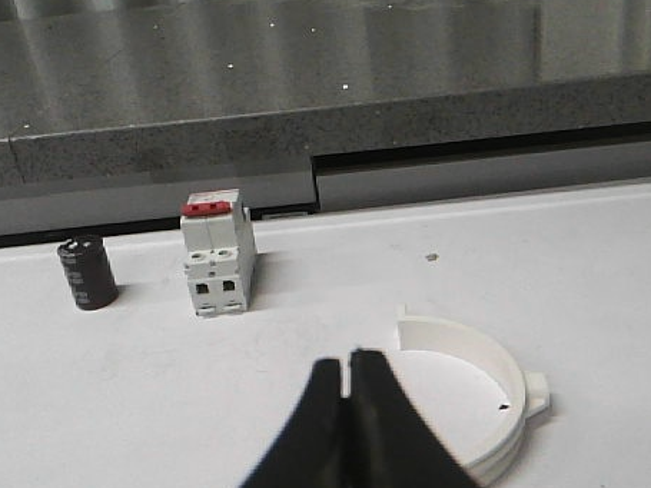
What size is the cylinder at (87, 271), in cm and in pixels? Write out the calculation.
Actual size: about 5.2 cm
Edge pixels: (76, 236), (100, 307)
Size in the image = sqrt((100 - 76)^2 + (307 - 236)^2) = 75 px
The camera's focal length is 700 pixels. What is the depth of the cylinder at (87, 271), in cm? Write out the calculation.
Depth = focal length * actual size / size in the image = 700 * 5.2 / 75 = 48.5 cm
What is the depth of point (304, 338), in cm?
44.5
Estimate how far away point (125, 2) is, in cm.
106.9
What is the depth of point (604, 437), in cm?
34.6
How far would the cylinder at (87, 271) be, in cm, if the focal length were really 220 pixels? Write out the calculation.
Depth = focal length * actual size / size in the image = 220 * 5.2 / 75 = 15.3 cm
